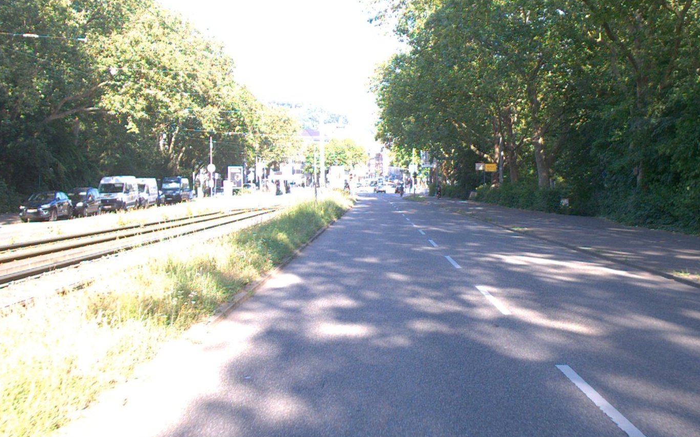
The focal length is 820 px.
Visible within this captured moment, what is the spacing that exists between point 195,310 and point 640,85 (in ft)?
74.4

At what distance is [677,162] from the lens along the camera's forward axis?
2527 centimetres

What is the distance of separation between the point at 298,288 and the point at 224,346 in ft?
15.0

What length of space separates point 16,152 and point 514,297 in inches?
1915

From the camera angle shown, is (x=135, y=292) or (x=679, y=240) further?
(x=679, y=240)

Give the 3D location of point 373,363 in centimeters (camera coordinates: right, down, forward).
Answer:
(21, 121, 728)

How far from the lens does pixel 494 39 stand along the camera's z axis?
40881 mm

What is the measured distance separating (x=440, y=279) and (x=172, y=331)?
6.49 meters

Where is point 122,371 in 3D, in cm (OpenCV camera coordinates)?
(-171, 110, 635)

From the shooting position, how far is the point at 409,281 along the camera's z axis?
44.2ft

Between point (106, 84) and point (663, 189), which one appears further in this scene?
point (106, 84)

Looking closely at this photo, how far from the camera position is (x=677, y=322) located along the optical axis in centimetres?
952

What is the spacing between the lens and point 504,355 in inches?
300

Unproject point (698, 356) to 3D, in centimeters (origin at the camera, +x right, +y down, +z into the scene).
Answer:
(325, 123, 760)

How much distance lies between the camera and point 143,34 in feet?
188

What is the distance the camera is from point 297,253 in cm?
1808

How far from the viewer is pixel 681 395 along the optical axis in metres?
6.07

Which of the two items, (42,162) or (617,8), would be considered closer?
(617,8)

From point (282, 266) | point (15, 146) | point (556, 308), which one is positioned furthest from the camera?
point (15, 146)

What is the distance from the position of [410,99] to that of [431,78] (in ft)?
31.5

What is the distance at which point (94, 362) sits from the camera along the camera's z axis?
6.28 meters

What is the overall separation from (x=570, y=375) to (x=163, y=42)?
64511mm

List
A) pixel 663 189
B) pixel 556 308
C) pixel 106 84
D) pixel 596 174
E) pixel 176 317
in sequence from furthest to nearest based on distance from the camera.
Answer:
1. pixel 106 84
2. pixel 596 174
3. pixel 663 189
4. pixel 556 308
5. pixel 176 317
